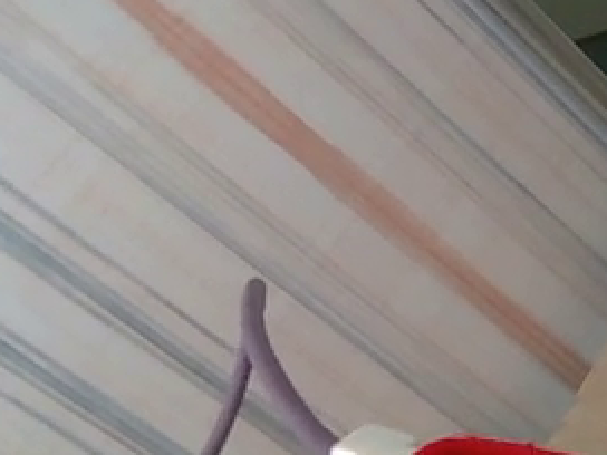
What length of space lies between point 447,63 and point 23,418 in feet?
1.677

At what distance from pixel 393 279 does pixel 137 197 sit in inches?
10.09

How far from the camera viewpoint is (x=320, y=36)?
2.764ft

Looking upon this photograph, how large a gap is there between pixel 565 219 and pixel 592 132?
0.335 feet

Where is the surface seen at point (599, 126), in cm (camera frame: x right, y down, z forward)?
(32.4, -11.1, 93.2)

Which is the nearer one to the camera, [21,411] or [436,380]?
[21,411]

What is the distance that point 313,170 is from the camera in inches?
33.04

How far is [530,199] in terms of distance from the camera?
2.990 ft

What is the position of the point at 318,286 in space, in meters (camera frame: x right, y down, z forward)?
(0.015, 0.056, 0.839)

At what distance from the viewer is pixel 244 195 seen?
32.26 inches

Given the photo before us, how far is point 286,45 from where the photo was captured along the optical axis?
0.833 m

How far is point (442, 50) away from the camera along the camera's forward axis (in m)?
0.880

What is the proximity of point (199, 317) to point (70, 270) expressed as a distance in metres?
0.118

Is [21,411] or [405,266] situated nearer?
[21,411]

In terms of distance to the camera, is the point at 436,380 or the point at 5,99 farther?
the point at 436,380

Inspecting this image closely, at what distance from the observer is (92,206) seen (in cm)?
77.8

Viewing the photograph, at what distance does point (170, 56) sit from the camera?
0.800 meters
